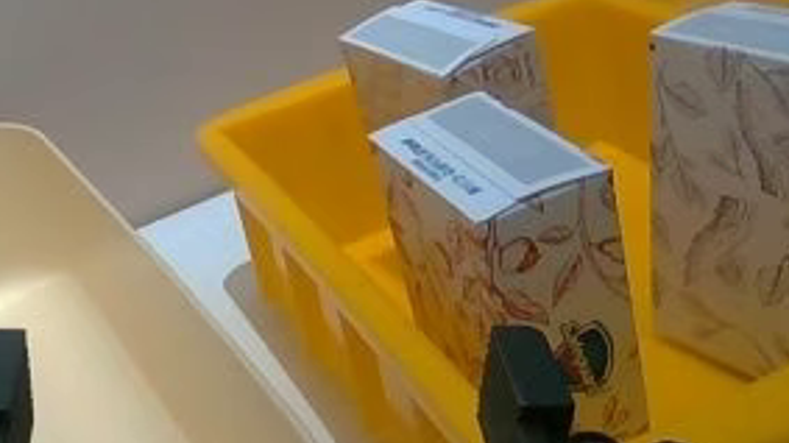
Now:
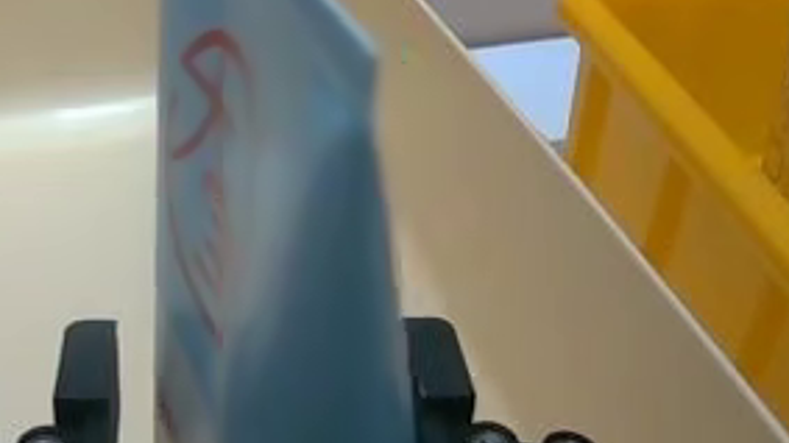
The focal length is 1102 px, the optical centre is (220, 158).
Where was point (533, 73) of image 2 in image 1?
hidden
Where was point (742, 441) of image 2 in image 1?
[263, 404]
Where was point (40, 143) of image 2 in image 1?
out of view
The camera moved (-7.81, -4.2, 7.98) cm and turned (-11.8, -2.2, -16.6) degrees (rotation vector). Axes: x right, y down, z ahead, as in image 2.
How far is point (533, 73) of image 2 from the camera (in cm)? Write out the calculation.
Match in image 1: hidden, so can't triangulate
Depth by eye ≈ 42.4 cm
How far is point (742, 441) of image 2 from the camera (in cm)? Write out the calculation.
Match in image 1: (263, 404)
Lens distortion: small
With the camera's turn undone = (263, 404) rotated by (11.8, 2.2, 16.6) degrees = (265, 184)
Shift in x = 265 − 742 = -477 px
Pixels from centre = 265 − 220 = 45 px
Depth = (focal length × move right − pixels from centre × move ahead) ÷ shift = (1102 × (-7.81) − 45 × 7.98) ÷ (-477) = (-8606.62 − 359.1) ÷ (-477) = -8965.72 ÷ (-477) = 18.8 cm
